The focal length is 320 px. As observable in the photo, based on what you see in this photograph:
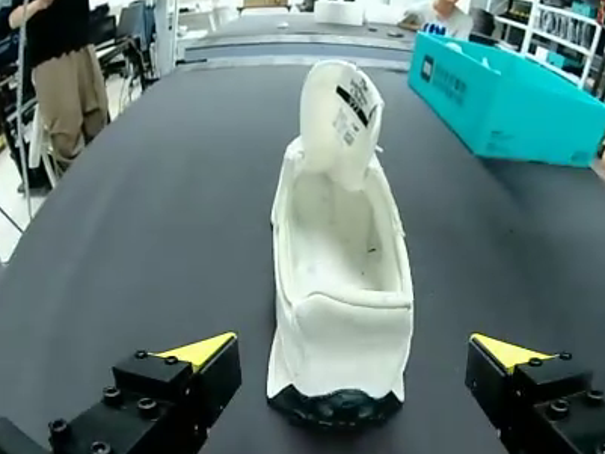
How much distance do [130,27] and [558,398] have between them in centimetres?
265.4

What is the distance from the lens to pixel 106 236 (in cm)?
30.4

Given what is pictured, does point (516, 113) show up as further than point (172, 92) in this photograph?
No

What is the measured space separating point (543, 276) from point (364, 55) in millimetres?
1168

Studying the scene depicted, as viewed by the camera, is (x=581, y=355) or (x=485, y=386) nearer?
(x=485, y=386)

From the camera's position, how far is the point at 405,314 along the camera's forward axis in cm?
11.6

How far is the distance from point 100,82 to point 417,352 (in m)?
1.767

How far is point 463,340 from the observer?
21.5 centimetres

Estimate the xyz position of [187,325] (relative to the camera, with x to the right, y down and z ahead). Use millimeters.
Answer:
(-93, 76, 233)

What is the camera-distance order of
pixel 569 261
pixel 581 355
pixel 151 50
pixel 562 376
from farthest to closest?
pixel 151 50, pixel 569 261, pixel 581 355, pixel 562 376

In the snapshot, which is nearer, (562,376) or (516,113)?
(562,376)

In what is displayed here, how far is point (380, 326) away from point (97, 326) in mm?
242

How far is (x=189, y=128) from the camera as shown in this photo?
0.486m

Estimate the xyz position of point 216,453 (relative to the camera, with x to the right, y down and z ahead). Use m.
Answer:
(-0.062, 0.144, 0.162)

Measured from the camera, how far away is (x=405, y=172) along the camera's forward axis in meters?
0.387

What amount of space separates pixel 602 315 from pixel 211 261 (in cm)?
39.8

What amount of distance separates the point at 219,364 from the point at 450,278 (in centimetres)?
23.3

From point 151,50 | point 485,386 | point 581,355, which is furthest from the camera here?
point 151,50

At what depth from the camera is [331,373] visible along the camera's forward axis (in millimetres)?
128

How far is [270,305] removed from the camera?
247mm

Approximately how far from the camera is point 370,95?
174 millimetres

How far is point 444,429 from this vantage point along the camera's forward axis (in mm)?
166

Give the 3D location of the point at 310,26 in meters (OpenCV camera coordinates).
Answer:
(0.000, -1.094, 1.492)
